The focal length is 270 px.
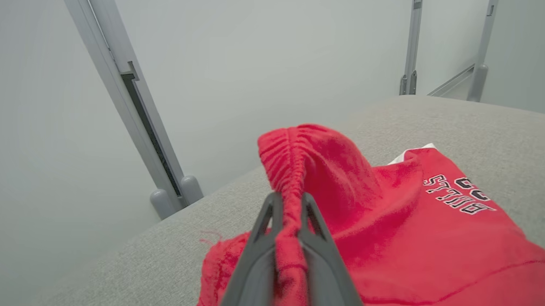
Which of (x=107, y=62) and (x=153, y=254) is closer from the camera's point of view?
(x=153, y=254)

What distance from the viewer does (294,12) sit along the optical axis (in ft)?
2.282

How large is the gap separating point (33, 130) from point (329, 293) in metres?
0.578

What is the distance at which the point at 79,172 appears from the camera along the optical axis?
52.0 centimetres

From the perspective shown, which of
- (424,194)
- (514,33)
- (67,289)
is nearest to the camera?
(424,194)

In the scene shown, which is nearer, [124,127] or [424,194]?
[424,194]

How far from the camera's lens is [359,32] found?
861 mm

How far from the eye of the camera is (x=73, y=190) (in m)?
0.522

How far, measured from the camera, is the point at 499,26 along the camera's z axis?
922mm

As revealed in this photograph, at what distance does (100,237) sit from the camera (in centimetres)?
57.3

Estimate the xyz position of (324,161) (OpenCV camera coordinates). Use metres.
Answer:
(0.027, 0.004, 0.133)

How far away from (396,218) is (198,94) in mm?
526

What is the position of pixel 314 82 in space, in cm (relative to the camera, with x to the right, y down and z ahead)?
(12.8, -21.2, 81.3)

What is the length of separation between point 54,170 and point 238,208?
39.4 cm

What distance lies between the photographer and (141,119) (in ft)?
1.877

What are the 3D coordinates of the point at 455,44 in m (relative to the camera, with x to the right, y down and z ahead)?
(0.894, -0.536, 1.253)

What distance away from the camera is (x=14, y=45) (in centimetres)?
42.3

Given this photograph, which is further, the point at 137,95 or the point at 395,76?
the point at 395,76

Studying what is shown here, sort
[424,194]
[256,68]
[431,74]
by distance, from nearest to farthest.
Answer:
[424,194]
[256,68]
[431,74]

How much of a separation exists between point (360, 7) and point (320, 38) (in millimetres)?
188

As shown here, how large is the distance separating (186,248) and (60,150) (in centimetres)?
37.7

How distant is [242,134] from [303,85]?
0.781 feet

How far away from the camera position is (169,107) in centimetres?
58.8
